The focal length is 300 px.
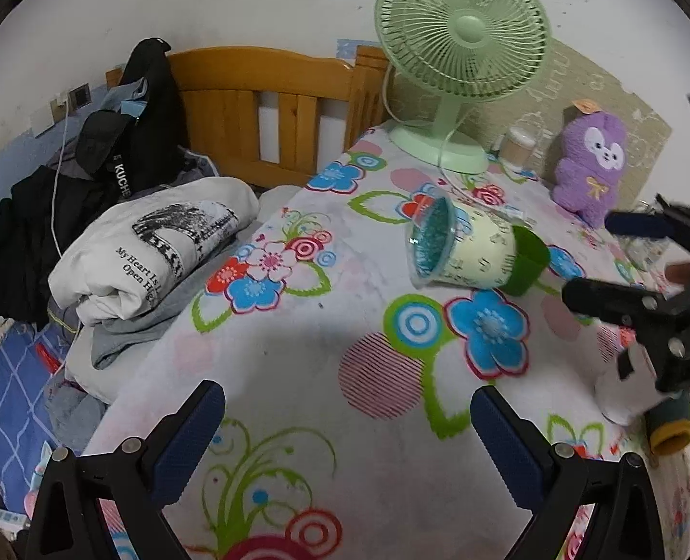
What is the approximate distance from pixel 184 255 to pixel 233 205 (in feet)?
0.529

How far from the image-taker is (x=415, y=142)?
40.9 cm

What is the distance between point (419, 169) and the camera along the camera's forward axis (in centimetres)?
38.0

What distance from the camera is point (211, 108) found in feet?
1.992

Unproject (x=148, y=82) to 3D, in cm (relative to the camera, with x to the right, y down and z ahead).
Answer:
(-44.2, -45.9, 44.8)

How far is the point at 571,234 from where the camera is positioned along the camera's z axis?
349mm

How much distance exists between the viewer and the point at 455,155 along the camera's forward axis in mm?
394

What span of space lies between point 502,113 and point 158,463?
2.045 feet

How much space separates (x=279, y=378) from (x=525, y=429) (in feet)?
0.468

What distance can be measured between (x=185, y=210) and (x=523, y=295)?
18.31 inches

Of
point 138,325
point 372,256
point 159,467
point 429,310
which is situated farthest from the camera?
point 138,325

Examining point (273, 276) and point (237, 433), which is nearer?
point (237, 433)

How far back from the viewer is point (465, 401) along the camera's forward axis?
17.6 cm

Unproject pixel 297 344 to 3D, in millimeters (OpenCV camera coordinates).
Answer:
(-32, 43, 192)

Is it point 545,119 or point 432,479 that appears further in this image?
point 545,119

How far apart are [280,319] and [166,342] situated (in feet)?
0.280

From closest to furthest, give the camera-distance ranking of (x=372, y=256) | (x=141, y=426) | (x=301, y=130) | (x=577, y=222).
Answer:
(x=141, y=426) → (x=372, y=256) → (x=577, y=222) → (x=301, y=130)

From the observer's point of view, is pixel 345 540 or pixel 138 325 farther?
pixel 138 325

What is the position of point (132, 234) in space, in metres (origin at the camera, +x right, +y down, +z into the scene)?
(-0.287, -0.067, 0.323)

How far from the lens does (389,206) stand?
0.310 meters

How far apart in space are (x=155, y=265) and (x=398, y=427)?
324 millimetres

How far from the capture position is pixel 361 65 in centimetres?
43.0

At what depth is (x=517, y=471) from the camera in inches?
2.53
